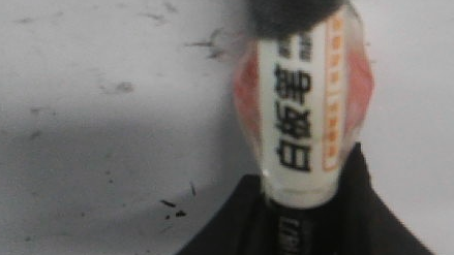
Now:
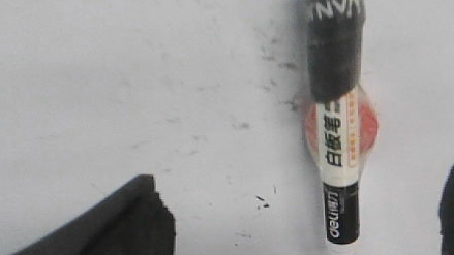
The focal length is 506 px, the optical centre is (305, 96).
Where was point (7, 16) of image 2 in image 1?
out of view
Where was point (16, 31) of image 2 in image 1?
out of view
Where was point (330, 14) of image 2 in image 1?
out of view
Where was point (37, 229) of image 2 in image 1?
out of view
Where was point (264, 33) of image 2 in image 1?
out of view
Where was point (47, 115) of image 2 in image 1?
out of view
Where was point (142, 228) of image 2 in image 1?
on the gripper
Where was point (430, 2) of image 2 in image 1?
out of view
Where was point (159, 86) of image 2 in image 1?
out of view
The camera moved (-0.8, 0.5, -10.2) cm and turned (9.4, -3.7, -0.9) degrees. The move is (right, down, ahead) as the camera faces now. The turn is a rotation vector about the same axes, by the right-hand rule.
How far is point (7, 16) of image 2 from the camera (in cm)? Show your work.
Same point in image 1: out of view, so can't triangulate
Depth by eye ~ 20.8 cm
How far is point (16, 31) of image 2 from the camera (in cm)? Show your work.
Same point in image 1: out of view, so can't triangulate
Depth by eye ~ 21.1 cm
